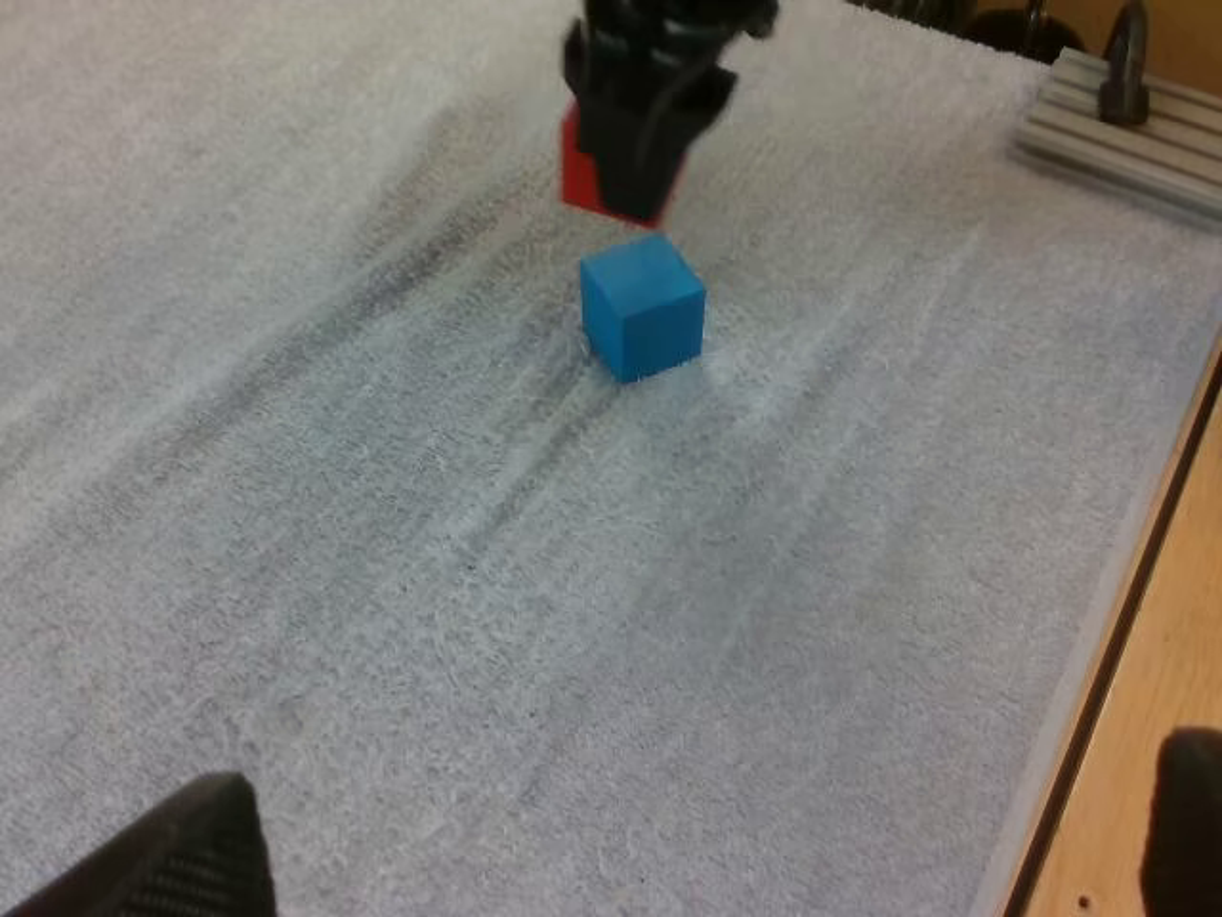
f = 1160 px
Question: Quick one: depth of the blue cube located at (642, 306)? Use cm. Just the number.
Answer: 43.7

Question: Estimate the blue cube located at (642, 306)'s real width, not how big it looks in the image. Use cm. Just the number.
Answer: 5.3

